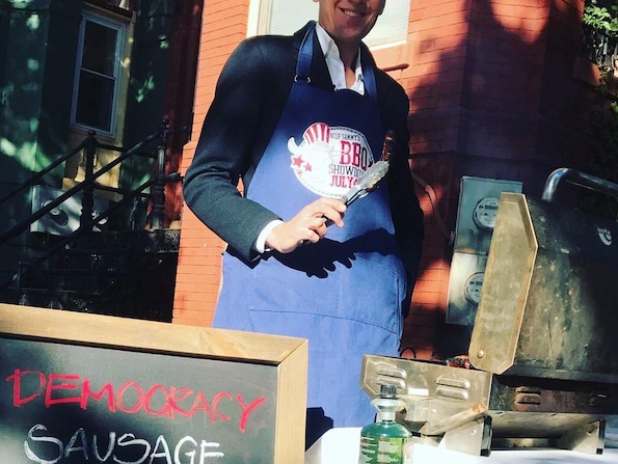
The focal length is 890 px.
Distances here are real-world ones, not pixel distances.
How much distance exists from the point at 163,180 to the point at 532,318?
309 inches

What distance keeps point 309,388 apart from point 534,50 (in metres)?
4.35

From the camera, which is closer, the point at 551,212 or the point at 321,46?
the point at 551,212

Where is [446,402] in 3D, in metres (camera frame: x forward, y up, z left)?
(2.18, -0.42, -0.34)

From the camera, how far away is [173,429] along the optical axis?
1983mm

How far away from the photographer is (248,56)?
2707mm

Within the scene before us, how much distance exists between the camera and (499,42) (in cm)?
627

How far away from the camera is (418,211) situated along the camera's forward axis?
298 centimetres

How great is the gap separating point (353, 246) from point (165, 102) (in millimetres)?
8265

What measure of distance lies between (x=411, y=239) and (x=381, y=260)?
269mm

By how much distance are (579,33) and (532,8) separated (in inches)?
20.4

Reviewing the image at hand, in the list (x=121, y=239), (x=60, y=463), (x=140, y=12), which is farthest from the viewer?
(x=140, y=12)

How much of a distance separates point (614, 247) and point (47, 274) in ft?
29.6

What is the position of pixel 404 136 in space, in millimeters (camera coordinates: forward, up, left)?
(3055, 325, -325)

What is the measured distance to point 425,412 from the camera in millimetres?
2247

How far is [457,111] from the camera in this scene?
6.15 m

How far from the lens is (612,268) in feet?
7.36

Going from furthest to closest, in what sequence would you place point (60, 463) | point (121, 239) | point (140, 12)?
point (140, 12), point (121, 239), point (60, 463)

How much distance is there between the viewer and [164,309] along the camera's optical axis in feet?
33.3

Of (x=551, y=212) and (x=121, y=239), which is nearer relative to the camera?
(x=551, y=212)

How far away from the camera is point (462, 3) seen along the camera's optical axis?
6.28 m

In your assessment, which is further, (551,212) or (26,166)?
(26,166)

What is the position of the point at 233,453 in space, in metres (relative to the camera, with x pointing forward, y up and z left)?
(2.03, -0.50, 0.17)
